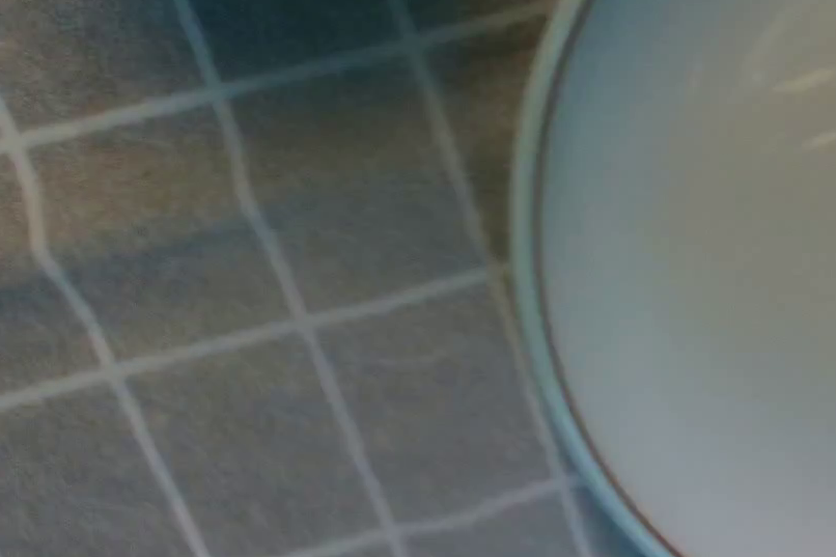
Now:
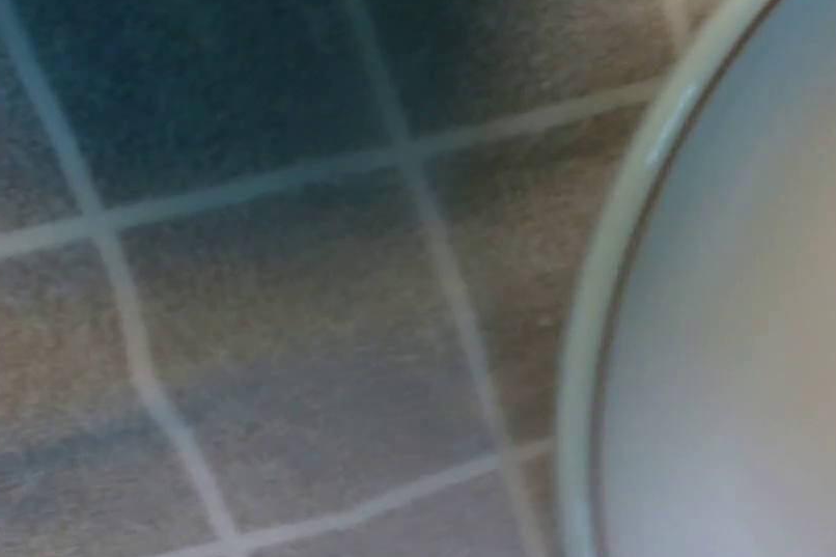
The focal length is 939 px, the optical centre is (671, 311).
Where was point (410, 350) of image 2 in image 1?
[418, 184]
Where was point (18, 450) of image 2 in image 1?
[164, 247]
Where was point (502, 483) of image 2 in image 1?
[489, 292]
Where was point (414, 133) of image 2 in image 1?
[417, 29]
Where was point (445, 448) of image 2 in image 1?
[444, 258]
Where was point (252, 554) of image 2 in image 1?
[316, 330]
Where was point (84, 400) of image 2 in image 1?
[207, 214]
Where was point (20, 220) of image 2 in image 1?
[168, 90]
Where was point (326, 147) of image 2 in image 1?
[359, 40]
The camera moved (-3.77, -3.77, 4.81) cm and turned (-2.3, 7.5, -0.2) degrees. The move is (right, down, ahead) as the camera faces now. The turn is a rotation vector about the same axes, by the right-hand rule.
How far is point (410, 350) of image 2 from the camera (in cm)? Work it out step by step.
In image 1: (418, 184)
Lens distortion: small
Without the rotation = (418, 184) rotated by (2.3, -7.5, 0.2) degrees = (279, 137)
Shift in y = 137 - 350 = -213 px
Pixels from centre = 137 - 311 = -174 px
Depth = (focal length × move down - pixels from centre × move ahead) / shift = (939 × (-3.77) - (-174) × 4.81) / (-213) = (-3540.03 - (-836.94)) / (-213) = -2703.09 / (-213) = 12.7 cm
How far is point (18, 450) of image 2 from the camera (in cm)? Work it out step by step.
In image 1: (164, 247)
Lens distortion: small
Without the rotation = (164, 247) rotated by (2.3, -7.5, 0.2) degrees = (-10, 200)
Shift in y = 200 - 450 = -250 px
Pixels from centre = 200 - 311 = -111 px
Depth = (focal length × move down - pixels from centre × move ahead) / shift = (939 × (-3.77) - (-111) × 4.81) / (-250) = (-3540.03 - (-533.91)) / (-250) = -3006.12 / (-250) = 12.0 cm
